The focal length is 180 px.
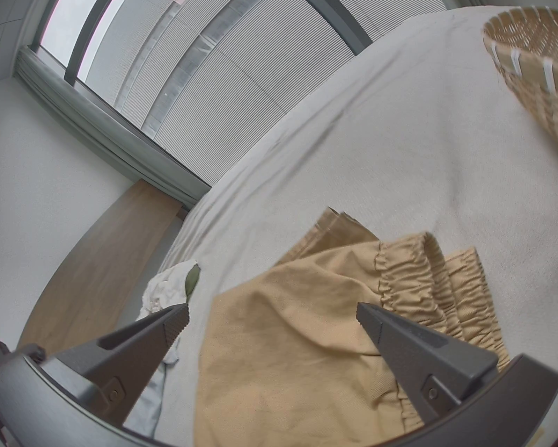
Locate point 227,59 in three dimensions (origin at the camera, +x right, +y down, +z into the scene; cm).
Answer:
(-28.4, -92.8, 77.6)

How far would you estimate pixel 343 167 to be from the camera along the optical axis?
0.233 meters

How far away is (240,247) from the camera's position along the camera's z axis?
32.6 centimetres

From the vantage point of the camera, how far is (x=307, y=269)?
0.121 metres

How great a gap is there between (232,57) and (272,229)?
1089 mm

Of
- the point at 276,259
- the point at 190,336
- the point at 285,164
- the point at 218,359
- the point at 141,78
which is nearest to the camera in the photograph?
the point at 218,359

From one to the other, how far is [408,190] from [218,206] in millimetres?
625

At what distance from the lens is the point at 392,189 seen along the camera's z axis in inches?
6.09

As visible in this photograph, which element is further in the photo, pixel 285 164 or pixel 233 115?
pixel 233 115

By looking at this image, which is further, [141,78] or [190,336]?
[141,78]

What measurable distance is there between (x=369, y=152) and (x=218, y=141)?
111.7cm

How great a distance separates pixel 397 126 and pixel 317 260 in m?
0.208

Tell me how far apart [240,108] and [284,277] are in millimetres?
1134

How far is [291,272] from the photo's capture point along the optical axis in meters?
0.129

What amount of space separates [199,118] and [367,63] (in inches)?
39.12

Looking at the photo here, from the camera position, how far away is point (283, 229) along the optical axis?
25.8cm

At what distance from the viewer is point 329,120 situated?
1.184ft

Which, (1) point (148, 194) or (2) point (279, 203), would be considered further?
(1) point (148, 194)

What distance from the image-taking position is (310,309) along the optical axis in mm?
110

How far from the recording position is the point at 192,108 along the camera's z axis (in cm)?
94.9

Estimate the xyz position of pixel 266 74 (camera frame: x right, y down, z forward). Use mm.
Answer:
(-61, -837, 833)

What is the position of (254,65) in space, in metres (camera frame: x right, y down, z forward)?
(-0.129, -0.883, 0.802)

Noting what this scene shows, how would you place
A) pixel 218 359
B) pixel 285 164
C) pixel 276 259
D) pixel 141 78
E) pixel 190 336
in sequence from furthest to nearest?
pixel 141 78 → pixel 285 164 → pixel 190 336 → pixel 276 259 → pixel 218 359
